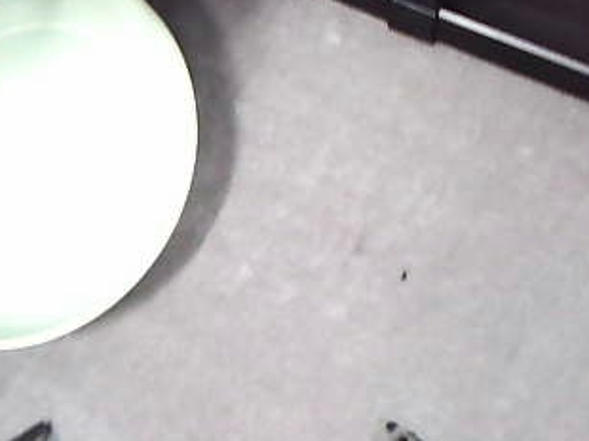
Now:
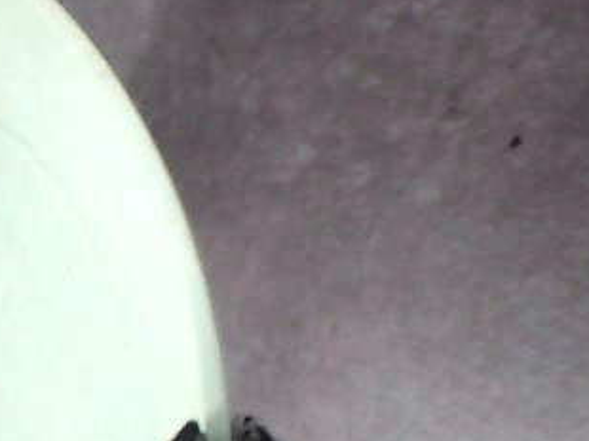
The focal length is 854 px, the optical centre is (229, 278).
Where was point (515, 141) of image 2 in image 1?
[404, 275]
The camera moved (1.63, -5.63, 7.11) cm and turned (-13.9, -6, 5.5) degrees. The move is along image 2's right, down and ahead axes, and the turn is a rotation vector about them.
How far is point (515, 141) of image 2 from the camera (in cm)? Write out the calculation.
In image 1: (404, 275)
Lens distortion: small
With the camera's turn undone = (404, 275) rotated by (13.9, 6, -5.5) degrees = (496, 38)
Parallax in y = 38 - 141 = -103 px
Pixels from centre = 38 - 278 = -240 px
Depth = (focal length · move down - pixels from centre · move ahead) / parallax = (854 · (-5.63) - (-240) · 7.11) / (-103) = (-4808.02 - (-1706.4)) / (-103) = -3101.62 / (-103) = 30.1 cm
